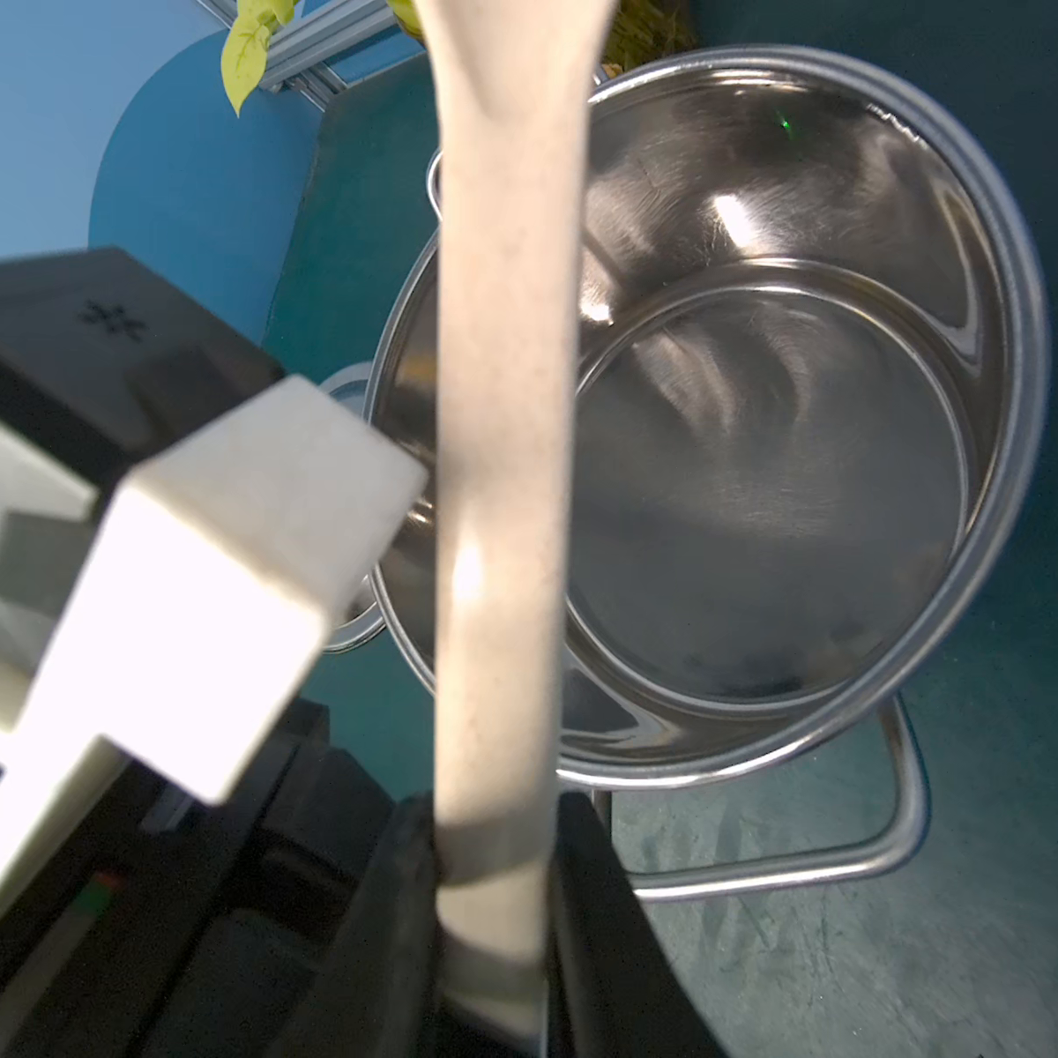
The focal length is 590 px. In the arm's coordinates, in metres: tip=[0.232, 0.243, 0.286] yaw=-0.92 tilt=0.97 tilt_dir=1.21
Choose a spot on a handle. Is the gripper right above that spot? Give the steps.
Handle: pixel (886, 850)
Going straight down, the gripper lands at: (702, 783)
Error right in the image ≈ 0.044 m
Error up in the image ≈ -0.011 m
Image right, in the arm's axes = (cos(yaw), sin(yaw)) = (cos(-0.92), sin(-0.92)) = (0.606, -0.796)
Image up, in the arm's axes = (-sin(yaw), cos(yaw)) = (0.796, 0.606)
Move = error right × image right + error up × image up = 0.044 × (0.606, -0.796) + (-0.011) × (0.796, 0.606) = (0.018, -0.042) m
Target = tip + move = (0.232, 0.243) + (0.018, -0.042) = (0.250, 0.201) m
Distance to move = √(0.018² + (-0.042)²) = 0.046 m
Lined up (within 0.02 m)? 0.046 ≥ 0.02, so no
